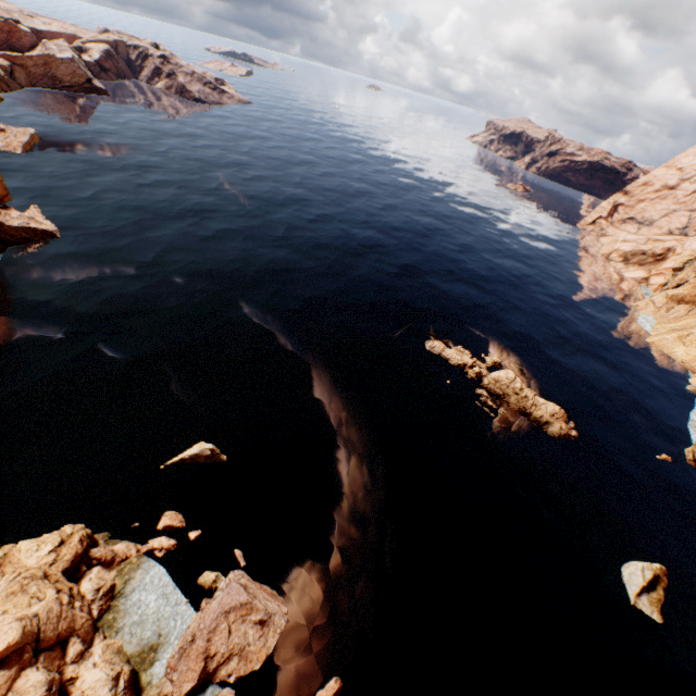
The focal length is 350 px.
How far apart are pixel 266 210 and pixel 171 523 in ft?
175

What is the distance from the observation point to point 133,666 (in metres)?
16.4

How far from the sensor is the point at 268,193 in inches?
2657

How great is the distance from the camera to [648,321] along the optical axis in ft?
198

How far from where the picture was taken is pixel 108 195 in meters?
52.7

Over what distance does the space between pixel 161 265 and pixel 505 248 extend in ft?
212

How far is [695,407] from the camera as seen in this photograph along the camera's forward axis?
44.4 metres

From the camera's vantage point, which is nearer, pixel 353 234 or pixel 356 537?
pixel 356 537

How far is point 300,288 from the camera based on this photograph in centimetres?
4506

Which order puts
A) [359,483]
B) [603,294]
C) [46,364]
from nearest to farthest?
[359,483]
[46,364]
[603,294]

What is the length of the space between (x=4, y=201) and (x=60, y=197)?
6.08m

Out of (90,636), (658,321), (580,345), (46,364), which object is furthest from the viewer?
(658,321)

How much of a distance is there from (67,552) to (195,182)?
62.9 meters

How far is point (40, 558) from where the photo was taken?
57.7 ft

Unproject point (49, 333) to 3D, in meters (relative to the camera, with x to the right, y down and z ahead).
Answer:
(-26.54, -1.31, 30.94)

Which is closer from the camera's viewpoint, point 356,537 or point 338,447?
point 356,537

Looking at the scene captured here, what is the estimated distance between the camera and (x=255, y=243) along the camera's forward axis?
51.5 meters

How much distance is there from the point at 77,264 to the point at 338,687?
148ft

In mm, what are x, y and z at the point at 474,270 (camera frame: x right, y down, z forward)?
(22356, -13720, 61406)

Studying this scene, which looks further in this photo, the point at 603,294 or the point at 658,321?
the point at 603,294

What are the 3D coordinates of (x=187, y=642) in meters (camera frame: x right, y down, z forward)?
(-7.89, 14.48, 17.12)

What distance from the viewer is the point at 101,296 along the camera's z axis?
118 ft

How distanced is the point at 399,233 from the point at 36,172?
2335 inches
